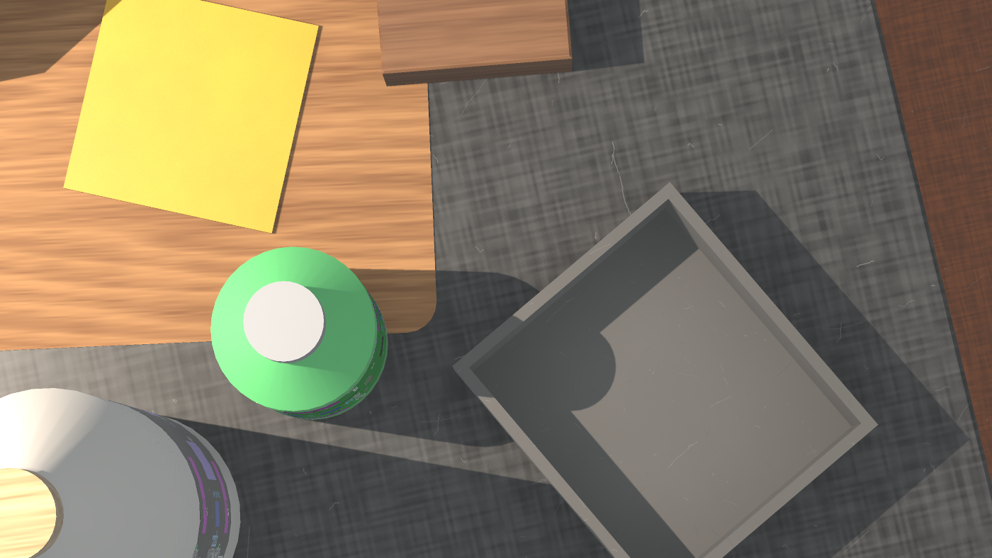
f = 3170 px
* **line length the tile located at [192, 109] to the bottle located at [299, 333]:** 0.18 meters
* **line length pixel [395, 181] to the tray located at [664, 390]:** 0.14 meters
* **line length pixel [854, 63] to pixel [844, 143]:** 0.03 meters
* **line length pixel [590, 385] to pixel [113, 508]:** 0.31 meters
